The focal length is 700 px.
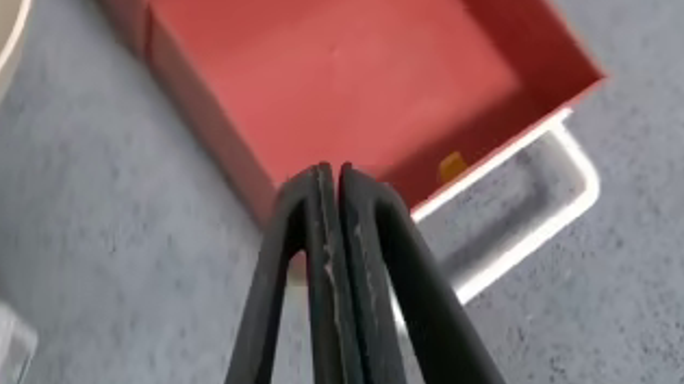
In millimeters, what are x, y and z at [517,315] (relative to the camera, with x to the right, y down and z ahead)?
(100, 71, 411)

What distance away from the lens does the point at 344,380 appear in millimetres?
79

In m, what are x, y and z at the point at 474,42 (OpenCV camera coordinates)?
(0.081, -0.093, 0.453)

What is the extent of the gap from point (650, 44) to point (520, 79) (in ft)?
0.377

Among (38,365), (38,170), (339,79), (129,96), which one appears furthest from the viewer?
(339,79)

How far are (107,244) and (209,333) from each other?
71 mm

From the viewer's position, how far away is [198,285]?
36.3 centimetres

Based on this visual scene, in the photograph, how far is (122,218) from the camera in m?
0.362

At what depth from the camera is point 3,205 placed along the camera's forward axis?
0.346m

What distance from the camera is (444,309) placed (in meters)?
0.090

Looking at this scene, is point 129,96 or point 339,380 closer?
point 339,380

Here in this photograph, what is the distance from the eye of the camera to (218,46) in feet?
1.311

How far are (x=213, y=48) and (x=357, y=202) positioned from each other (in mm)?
314

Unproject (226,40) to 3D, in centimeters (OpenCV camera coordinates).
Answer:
(-6.7, -8.7, 40.2)

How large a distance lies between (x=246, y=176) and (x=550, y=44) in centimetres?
19.2

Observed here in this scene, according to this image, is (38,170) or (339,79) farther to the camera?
(339,79)

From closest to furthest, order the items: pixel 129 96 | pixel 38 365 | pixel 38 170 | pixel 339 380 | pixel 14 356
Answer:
pixel 339 380 → pixel 14 356 → pixel 38 365 → pixel 38 170 → pixel 129 96

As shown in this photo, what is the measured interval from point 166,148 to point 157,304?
3.40 inches

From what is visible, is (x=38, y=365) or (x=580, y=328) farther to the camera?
(x=580, y=328)

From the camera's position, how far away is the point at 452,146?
1.406 ft

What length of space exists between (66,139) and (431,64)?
220mm

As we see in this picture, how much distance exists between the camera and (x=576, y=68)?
0.407 metres

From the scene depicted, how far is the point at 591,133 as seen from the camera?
46.3 cm
